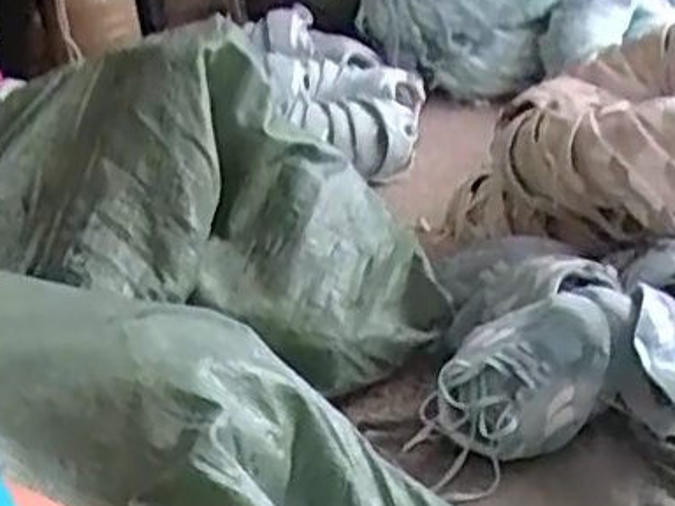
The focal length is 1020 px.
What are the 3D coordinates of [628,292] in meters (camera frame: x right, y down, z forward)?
(0.352, 0.048, 1.217)

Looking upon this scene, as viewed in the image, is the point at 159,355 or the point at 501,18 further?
the point at 501,18

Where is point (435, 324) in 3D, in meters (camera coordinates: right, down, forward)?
(0.129, 0.094, 1.337)

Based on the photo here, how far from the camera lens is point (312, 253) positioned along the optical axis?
1329 millimetres

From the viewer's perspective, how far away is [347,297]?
4.305 feet

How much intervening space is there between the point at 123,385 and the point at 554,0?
1.776 metres

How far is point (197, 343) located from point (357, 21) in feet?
5.608

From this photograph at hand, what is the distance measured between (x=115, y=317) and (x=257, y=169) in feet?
1.590

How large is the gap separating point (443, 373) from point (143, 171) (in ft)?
1.477

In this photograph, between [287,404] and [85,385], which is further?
[287,404]

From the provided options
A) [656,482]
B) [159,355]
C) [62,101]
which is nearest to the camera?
[159,355]

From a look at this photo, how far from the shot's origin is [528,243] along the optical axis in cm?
139.9

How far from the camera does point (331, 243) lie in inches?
53.09

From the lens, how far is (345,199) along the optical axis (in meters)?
1.385

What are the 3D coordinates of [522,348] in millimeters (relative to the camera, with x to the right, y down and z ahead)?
(220, 114, 1195)

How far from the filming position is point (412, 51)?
7.776 feet

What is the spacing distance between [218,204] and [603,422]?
0.552 metres

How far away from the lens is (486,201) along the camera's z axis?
157.7 centimetres

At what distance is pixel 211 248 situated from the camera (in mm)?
1311

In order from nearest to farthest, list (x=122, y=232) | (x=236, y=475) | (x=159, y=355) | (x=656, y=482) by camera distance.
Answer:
(x=236, y=475), (x=159, y=355), (x=656, y=482), (x=122, y=232)

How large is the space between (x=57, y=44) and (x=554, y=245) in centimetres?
138.9

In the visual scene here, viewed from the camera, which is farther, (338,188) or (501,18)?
(501,18)

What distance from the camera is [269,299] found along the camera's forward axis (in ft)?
4.228
